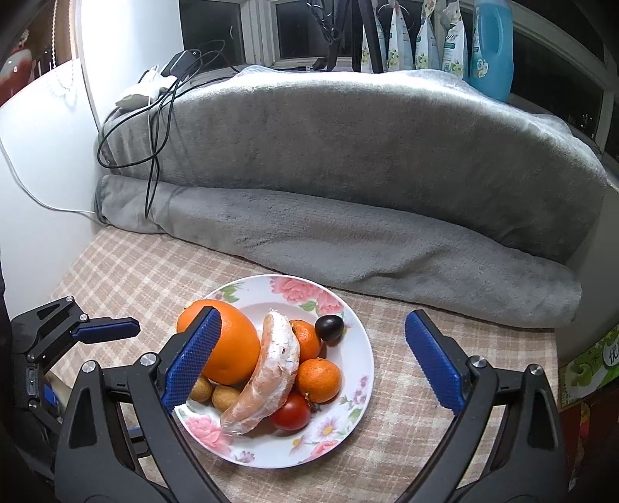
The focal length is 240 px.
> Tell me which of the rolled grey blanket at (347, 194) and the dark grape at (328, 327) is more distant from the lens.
the rolled grey blanket
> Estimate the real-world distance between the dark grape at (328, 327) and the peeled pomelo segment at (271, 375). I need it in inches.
~2.5in
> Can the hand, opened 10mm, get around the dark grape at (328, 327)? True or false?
false
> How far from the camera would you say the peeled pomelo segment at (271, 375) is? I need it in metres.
~0.139m
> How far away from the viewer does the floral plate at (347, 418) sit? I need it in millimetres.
~139mm
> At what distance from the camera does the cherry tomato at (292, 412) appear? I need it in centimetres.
~13.9cm
